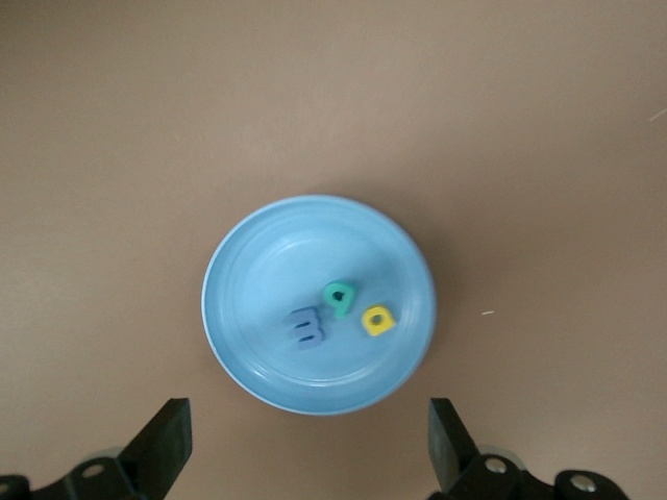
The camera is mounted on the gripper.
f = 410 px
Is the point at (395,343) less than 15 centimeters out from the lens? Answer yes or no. No.
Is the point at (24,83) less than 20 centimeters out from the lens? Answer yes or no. No.
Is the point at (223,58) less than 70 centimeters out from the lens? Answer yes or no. Yes.
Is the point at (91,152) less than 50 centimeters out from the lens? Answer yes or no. Yes.
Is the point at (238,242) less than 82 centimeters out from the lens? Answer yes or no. Yes.
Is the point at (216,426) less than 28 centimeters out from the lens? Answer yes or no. No.
